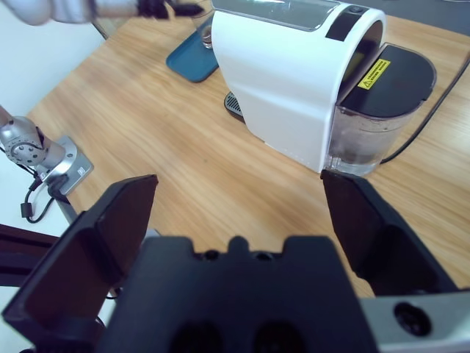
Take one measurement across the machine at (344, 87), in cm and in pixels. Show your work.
True size ≈ 26.1 cm
Edges: (229, 87), (433, 87)
Apparent size = 433 − 229 = 204 px
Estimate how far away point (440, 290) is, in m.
0.054
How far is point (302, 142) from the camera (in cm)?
33.5
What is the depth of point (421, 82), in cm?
21.7
